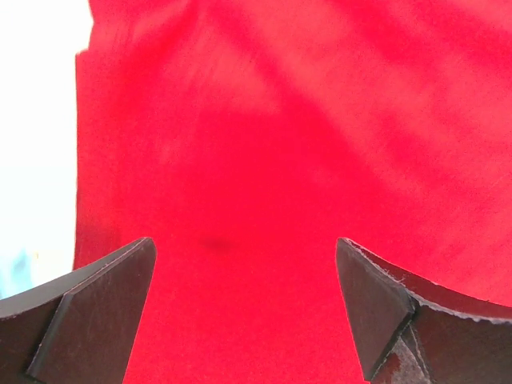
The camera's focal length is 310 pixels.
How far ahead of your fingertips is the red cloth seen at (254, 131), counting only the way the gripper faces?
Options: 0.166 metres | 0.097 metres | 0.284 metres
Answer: 0.097 metres
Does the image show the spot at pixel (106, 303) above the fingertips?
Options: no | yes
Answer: no
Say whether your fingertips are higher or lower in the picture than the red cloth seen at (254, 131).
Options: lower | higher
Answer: lower
